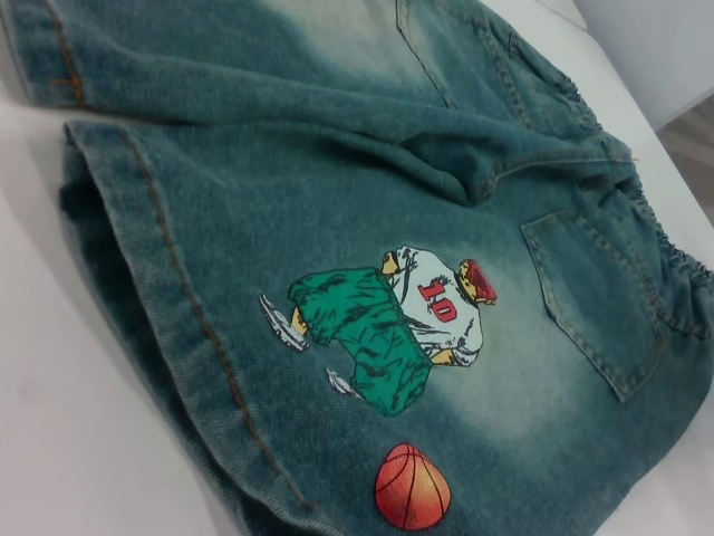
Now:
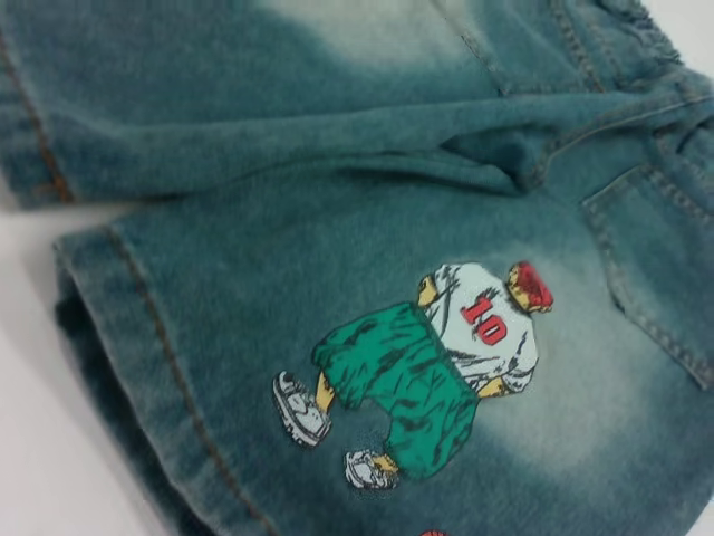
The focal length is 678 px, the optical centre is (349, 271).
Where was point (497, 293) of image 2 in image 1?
[448, 281]
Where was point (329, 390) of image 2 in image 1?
[302, 324]
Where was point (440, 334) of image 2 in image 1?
[400, 301]
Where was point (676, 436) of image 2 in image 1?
[599, 434]
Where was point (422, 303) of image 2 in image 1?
[386, 271]
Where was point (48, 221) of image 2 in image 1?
[54, 118]
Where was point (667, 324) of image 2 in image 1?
[591, 339]
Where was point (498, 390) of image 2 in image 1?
[448, 360]
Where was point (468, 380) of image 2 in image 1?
[423, 346]
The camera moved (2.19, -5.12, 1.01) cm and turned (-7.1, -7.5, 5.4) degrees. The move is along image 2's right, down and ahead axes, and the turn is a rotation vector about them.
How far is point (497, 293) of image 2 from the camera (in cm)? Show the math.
Match in image 1: (448, 281)
Lens distortion: small
Without the rotation = (448, 281) rotated by (7.1, 7.5, -5.4) degrees = (538, 182)
Disparity in y = 182 − 293 = -111 px
Pixels from centre = 182 − 271 = -89 px
Depth = (focal length × move down − pixels from centre × move ahead) / disparity = (678 × (-5.12) − (-89) × 1.01) / (-111) = (-3471.36 − (-89.89)) / (-111) = -3381.47 / (-111) = 30.5 cm
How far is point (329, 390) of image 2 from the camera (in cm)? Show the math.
Match in image 1: (302, 324)
Lens distortion: small
Without the rotation = (302, 324) rotated by (7.1, 7.5, -5.4) degrees = (392, 240)
Disparity in y = 240 − 390 = -150 px
Pixels from centre = 240 − 271 = -31 px
Depth = (focal length × move down − pixels from centre × move ahead) / disparity = (678 × (-5.12) − (-31) × 1.01) / (-150) = (-3471.36 − (-31.31)) / (-150) = -3440.05 / (-150) = 22.9 cm
